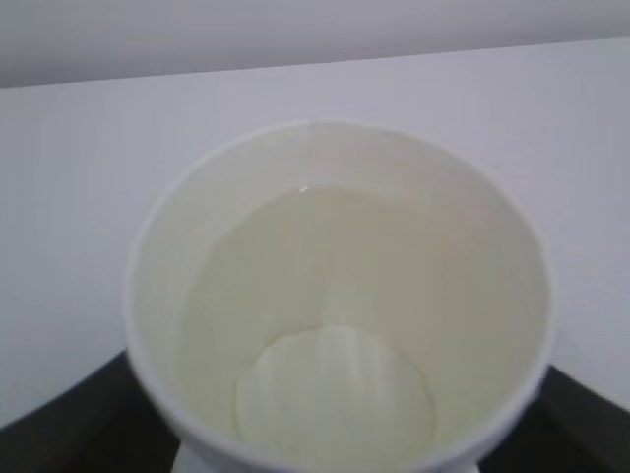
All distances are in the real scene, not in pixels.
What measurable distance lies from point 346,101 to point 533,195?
0.395 ft

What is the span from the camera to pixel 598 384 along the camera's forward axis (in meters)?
0.150

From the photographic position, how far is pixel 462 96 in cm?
28.9

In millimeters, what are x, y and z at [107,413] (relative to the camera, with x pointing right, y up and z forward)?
(-30, -28, 71)

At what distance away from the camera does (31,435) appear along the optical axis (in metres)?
0.066

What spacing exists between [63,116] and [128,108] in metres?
0.036

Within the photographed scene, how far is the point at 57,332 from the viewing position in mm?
168

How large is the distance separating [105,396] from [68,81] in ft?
1.082

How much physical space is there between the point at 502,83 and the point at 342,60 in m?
0.118

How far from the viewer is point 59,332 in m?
0.168

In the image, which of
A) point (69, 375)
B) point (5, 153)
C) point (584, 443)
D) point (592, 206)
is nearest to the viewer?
point (584, 443)

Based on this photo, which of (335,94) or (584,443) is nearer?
(584,443)

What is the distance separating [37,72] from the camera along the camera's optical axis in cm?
33.9

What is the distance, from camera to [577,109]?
275 mm

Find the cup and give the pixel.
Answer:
(335,296)

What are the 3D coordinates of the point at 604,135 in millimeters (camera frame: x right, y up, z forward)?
(151, 44, 254)

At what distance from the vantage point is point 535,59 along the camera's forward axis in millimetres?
324

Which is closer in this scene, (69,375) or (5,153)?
(69,375)
